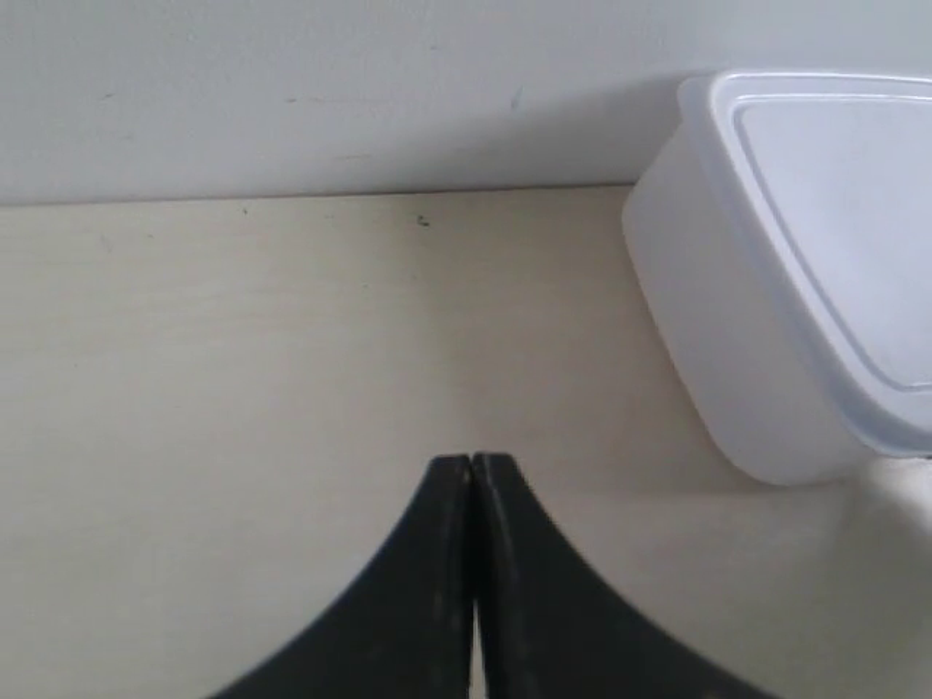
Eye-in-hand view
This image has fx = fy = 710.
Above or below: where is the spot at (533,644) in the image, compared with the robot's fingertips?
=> Below.
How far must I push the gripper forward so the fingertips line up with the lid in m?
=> Around 0.138 m.
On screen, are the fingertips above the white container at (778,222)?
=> No.
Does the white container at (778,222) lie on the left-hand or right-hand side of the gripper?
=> Right.
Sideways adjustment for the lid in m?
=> Right by 0.114 m.
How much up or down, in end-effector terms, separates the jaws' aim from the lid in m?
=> Up by 0.037 m.
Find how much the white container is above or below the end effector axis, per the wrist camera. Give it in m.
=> Up by 0.023 m.
